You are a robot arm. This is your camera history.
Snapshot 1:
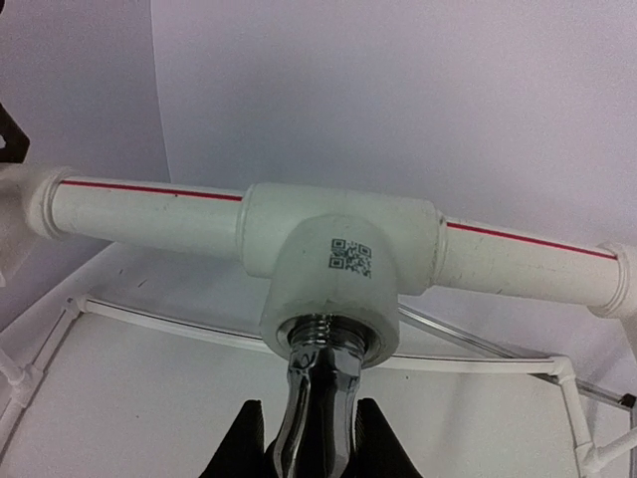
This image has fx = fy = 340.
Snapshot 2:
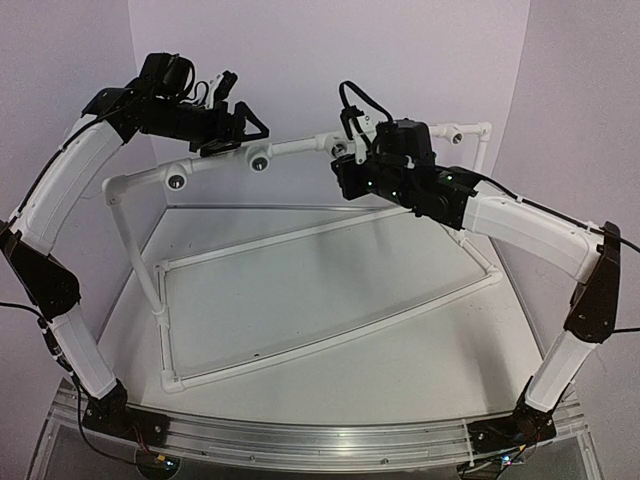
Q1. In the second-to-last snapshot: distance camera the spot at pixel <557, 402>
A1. I'd estimate 42.6 centimetres.

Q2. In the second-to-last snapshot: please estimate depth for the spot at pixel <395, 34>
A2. Close to 36.9 centimetres.

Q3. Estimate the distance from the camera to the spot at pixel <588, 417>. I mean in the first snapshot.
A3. Somewhere near 39.4 centimetres.

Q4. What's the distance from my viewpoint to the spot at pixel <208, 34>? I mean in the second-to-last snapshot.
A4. 49.7 centimetres or so.

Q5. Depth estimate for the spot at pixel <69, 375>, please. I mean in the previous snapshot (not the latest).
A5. 41.3 centimetres.

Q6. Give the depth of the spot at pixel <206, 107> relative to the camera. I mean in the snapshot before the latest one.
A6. About 58.8 centimetres.

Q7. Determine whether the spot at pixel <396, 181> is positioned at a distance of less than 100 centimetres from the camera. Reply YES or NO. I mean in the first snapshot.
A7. YES

